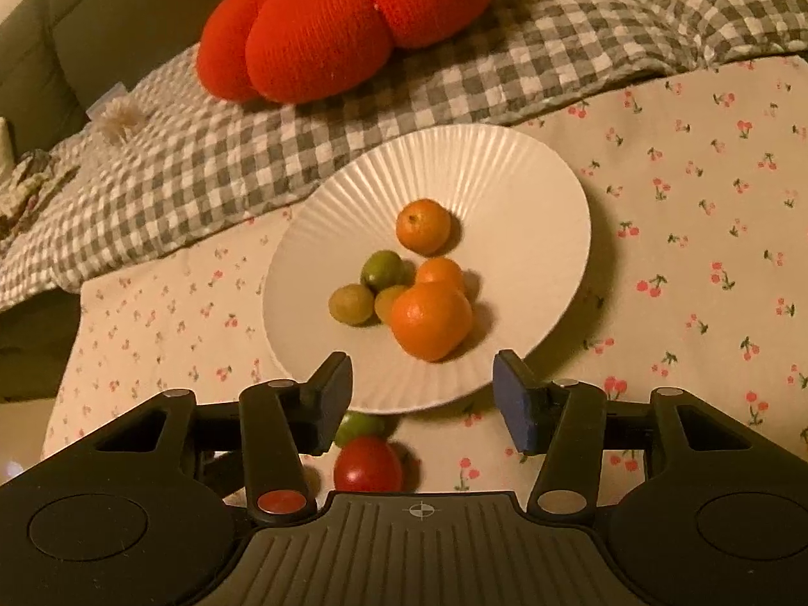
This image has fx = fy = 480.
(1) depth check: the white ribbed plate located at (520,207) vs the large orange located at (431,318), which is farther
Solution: The white ribbed plate, it's more distant.
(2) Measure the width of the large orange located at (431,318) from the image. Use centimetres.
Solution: 4.1 centimetres or so.
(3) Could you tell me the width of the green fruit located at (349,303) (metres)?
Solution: Looks like 0.028 metres.
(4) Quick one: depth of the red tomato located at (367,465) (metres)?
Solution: Roughly 0.221 metres.
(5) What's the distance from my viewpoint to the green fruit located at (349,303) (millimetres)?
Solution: 281 millimetres.
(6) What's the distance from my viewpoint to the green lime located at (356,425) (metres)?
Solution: Maybe 0.244 metres.
